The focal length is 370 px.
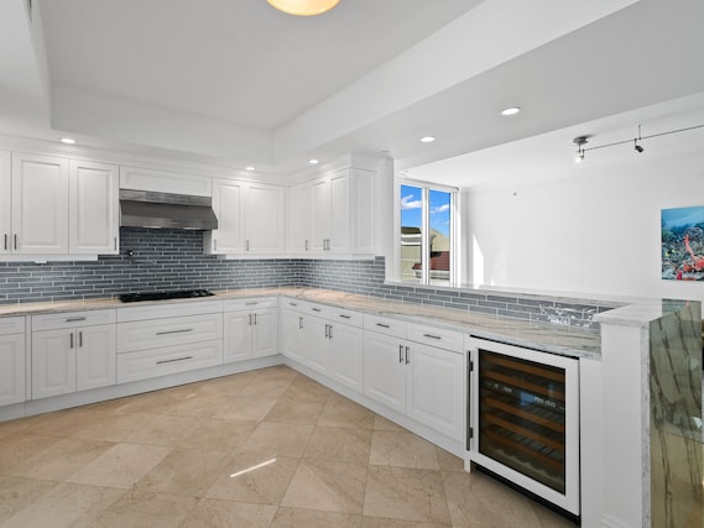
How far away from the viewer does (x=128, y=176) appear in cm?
366

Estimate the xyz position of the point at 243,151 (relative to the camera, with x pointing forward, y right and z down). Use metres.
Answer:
(4.03, -1.21, -1.25)

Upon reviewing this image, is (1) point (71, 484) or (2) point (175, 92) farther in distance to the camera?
(2) point (175, 92)

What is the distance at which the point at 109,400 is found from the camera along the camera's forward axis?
11.3ft

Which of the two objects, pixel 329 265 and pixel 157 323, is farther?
pixel 329 265

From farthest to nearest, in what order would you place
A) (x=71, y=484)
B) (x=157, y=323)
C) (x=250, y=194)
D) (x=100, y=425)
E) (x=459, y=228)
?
(x=459, y=228)
(x=250, y=194)
(x=157, y=323)
(x=100, y=425)
(x=71, y=484)

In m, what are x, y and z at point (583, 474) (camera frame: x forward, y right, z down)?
(1.86, 1.13, 1.03)

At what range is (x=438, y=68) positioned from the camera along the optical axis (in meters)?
2.35

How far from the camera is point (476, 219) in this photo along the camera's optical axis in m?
7.20

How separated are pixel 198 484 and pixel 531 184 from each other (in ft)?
21.4

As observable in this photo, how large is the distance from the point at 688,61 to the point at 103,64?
3702mm

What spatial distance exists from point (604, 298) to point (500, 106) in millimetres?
1422

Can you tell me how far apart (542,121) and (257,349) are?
11.9 ft

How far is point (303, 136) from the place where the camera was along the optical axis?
371cm

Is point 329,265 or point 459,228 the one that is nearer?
point 329,265

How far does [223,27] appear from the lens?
229 cm

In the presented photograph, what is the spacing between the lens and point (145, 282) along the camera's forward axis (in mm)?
4065

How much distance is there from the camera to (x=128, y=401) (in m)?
3.42

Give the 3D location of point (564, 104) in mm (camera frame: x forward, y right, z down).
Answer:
(2529, 1414, -1066)

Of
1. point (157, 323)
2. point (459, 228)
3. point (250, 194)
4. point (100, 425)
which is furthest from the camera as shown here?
point (459, 228)

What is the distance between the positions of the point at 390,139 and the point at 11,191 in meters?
3.33

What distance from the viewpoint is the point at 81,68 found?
8.95 ft

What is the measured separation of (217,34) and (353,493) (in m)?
2.98
